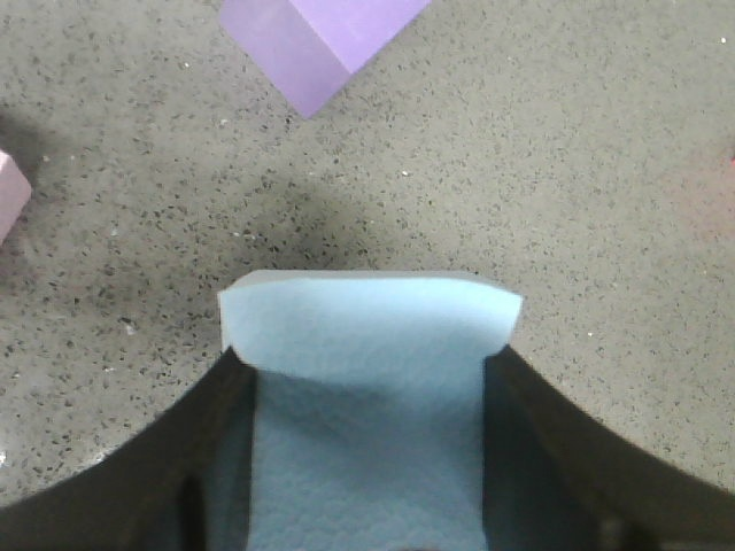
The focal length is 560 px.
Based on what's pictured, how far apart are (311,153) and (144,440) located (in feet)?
0.664

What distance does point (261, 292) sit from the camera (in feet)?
0.337

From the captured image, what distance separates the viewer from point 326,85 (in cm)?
23.0

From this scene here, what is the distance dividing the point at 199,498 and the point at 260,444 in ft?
0.098

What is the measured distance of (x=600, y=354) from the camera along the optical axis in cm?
33.1

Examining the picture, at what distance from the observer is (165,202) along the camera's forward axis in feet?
0.786

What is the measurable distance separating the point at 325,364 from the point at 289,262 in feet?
0.517

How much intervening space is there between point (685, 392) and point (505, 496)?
318mm

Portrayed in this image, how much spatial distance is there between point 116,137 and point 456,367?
0.616 ft

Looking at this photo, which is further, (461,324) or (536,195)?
(536,195)

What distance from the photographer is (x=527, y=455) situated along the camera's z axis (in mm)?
86

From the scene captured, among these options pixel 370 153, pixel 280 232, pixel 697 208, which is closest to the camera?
pixel 280 232

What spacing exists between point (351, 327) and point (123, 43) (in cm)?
19.5

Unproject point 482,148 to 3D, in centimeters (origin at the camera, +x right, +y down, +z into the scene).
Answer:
(6.3, -5.6, 31.0)

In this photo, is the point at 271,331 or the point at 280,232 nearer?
the point at 271,331

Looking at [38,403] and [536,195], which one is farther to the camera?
[536,195]

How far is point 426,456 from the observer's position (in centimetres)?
10.7

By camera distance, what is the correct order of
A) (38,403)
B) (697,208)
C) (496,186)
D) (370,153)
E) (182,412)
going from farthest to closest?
(697,208)
(496,186)
(370,153)
(38,403)
(182,412)

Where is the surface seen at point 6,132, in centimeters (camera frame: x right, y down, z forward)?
(-13.9, -4.5, 21.8)

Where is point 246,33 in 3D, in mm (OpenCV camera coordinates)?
(-53, -94, 247)

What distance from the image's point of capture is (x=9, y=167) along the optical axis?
174mm

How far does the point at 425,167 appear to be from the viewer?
29.4cm

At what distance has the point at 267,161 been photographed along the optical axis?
25.9 centimetres
